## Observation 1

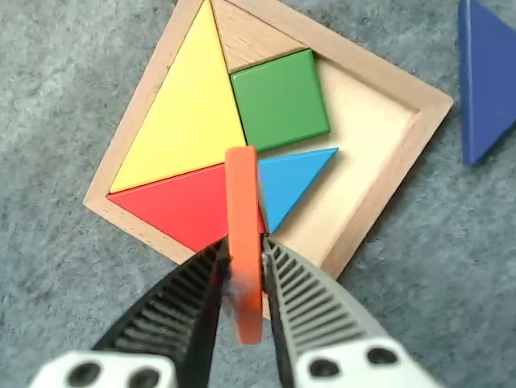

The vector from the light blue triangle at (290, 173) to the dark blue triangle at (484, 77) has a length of 8.2 centimeters.
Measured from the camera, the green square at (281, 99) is 15.3 centimeters away.
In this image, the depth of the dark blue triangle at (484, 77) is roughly 13.9 centimeters.
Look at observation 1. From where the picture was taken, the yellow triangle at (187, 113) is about 16.0 centimeters away.
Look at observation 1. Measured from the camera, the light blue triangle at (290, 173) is 15.6 centimeters away.
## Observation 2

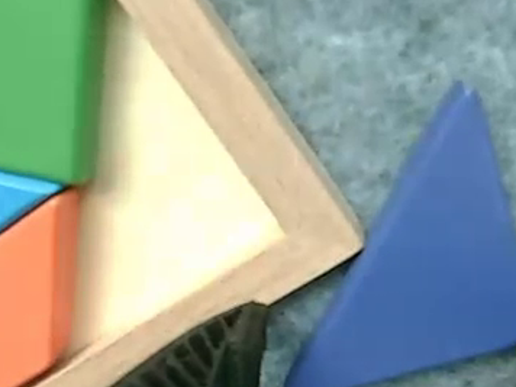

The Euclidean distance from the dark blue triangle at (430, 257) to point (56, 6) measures 6.7 centimeters.
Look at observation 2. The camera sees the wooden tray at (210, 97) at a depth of 9.8 centimeters.
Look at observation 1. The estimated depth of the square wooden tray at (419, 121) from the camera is 14.7 centimeters.
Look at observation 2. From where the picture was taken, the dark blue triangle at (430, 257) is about 10.1 centimeters away.
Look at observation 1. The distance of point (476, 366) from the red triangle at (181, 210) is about 15.0 centimeters.
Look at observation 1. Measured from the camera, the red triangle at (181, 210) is 16.6 centimeters away.
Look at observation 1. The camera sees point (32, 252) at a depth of 18.9 centimeters.
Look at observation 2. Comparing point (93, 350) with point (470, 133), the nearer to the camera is point (470, 133).
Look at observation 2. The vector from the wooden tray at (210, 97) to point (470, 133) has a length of 3.8 centimeters.
